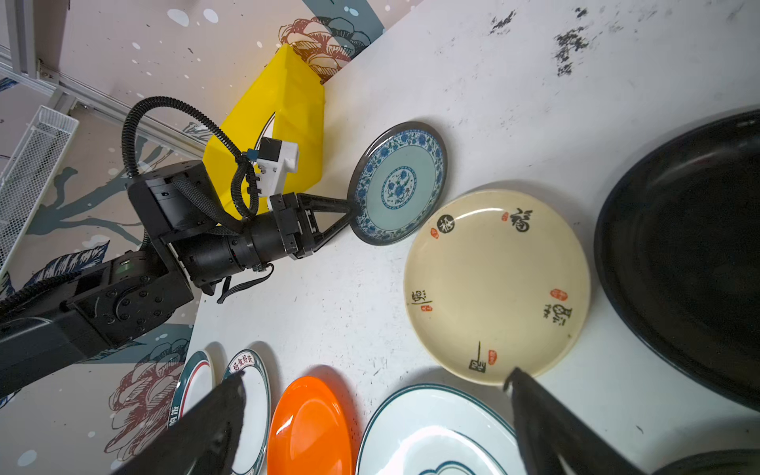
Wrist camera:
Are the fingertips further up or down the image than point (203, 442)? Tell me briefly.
The fingertips are further up in the image.
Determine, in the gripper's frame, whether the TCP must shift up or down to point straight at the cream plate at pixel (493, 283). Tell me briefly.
You'd move down.
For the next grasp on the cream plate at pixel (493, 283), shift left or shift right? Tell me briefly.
I'm going with right.
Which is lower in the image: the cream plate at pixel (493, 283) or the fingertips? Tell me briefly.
In the image, the fingertips appear lower than the cream plate at pixel (493, 283).
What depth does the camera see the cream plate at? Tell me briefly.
Around 23.3 cm.
